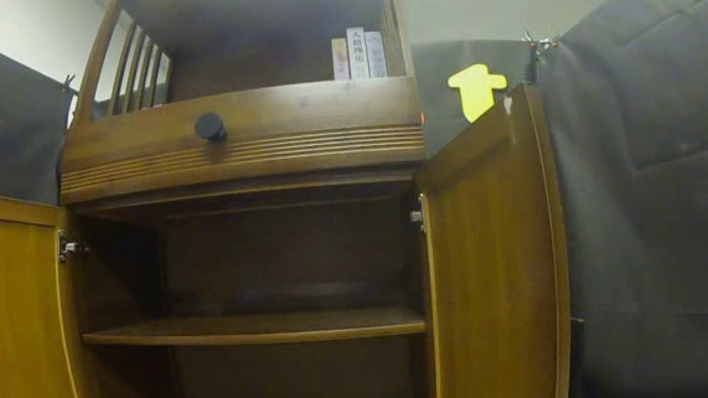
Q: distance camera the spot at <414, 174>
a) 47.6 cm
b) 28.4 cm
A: a)
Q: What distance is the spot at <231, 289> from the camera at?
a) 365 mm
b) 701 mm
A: b)
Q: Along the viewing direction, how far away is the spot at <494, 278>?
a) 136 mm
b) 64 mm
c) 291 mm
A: c)
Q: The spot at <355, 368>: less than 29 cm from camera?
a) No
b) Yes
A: a)
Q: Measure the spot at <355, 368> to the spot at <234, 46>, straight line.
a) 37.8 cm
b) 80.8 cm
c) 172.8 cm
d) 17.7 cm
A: b)
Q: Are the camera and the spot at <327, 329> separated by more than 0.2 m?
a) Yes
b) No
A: a)
